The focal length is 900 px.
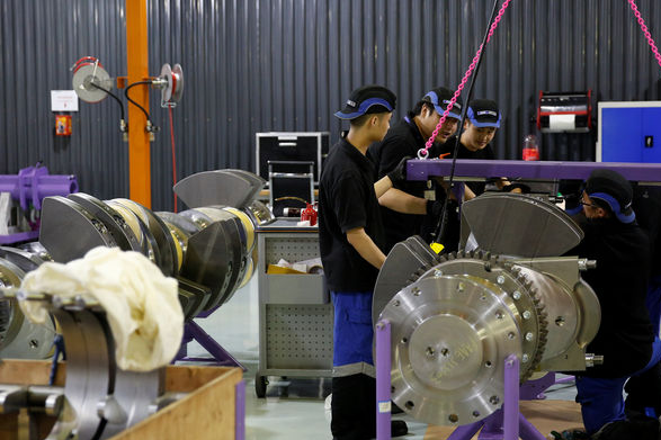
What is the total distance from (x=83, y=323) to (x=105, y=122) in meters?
9.03

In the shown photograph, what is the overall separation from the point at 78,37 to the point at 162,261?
7.31 meters

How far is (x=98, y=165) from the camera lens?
1030 centimetres

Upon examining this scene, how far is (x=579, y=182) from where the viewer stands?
384 cm

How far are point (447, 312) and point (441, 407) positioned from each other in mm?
280

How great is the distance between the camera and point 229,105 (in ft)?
32.9

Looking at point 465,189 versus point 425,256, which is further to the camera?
point 465,189

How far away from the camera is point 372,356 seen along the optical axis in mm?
3612

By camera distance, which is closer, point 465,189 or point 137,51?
point 465,189

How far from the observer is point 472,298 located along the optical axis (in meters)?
2.51

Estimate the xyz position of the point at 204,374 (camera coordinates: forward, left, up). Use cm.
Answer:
(173, 24, -30)

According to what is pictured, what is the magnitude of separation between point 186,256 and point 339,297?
69cm

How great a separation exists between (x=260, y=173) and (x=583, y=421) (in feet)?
19.4

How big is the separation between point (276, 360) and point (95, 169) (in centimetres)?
619

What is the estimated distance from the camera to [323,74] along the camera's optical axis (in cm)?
984

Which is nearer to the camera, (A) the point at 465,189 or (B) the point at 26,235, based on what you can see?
(A) the point at 465,189

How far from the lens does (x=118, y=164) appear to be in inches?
404

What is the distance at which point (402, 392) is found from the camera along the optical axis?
264cm

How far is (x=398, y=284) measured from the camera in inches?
119

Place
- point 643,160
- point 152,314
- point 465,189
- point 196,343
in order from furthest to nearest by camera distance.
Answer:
1. point 643,160
2. point 196,343
3. point 465,189
4. point 152,314

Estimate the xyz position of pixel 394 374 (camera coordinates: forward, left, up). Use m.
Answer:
(2.66, -0.19, -0.46)

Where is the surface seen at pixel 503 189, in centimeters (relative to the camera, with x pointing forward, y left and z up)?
(355, -69, 12)

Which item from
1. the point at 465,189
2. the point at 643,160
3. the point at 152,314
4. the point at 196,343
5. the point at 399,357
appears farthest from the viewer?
the point at 643,160
